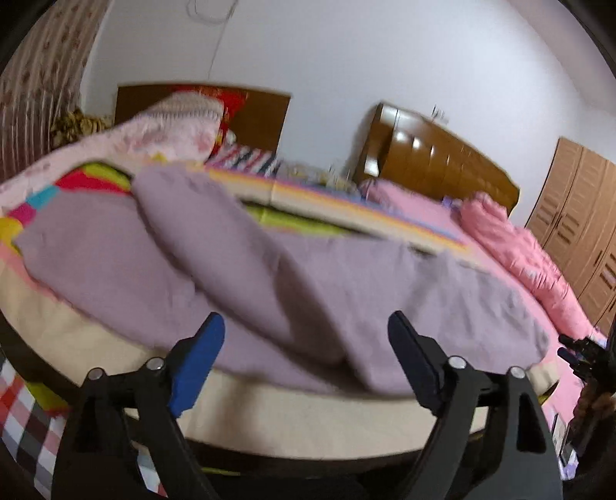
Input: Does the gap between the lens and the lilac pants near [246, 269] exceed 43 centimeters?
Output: No
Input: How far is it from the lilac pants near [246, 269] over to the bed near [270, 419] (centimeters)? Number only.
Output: 13.4
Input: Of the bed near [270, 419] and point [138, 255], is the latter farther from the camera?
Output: Yes
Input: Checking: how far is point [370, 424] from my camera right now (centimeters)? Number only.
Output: 13.8
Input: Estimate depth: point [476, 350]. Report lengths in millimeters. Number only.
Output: 205
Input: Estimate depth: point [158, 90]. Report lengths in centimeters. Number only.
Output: 119.5
